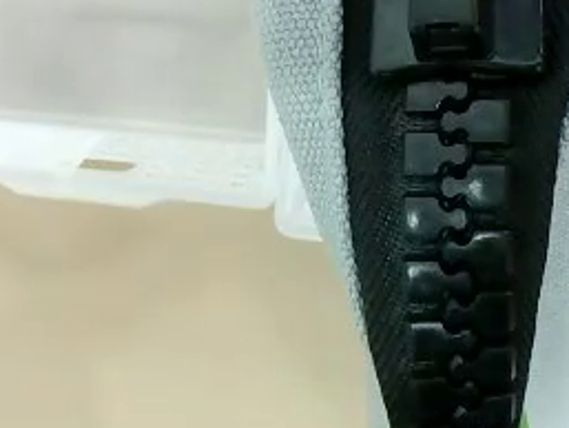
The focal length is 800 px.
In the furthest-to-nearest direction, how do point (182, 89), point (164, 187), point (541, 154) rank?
1. point (182, 89)
2. point (164, 187)
3. point (541, 154)

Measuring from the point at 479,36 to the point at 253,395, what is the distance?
464 millimetres

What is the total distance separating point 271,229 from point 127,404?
0.175m

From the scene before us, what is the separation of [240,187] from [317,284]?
0.110 metres

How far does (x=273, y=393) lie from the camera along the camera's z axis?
52.6 centimetres

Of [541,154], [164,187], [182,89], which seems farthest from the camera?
[182,89]

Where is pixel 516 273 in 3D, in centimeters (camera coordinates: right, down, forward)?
(2.9, 0.8, 9.8)

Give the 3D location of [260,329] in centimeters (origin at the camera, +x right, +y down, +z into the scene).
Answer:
(-1.7, 7.3, 51.0)

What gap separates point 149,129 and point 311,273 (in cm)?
13.0

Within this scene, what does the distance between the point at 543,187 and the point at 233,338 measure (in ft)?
1.421

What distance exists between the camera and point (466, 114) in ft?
0.310

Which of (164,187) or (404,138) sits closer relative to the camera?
(404,138)

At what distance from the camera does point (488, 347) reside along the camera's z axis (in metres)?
0.099

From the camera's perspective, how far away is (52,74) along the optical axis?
0.473m

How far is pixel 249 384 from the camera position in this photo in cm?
52.7

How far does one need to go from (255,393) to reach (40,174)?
0.207 meters

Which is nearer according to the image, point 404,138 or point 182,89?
point 404,138

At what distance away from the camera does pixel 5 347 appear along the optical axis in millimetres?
553

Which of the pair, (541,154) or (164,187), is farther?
(164,187)

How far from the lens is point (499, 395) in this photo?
0.101 m

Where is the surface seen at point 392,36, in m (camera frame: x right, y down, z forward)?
(0.013, -0.022, 0.095)

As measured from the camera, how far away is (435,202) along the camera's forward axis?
3.81 inches

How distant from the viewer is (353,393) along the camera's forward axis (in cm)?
51.6
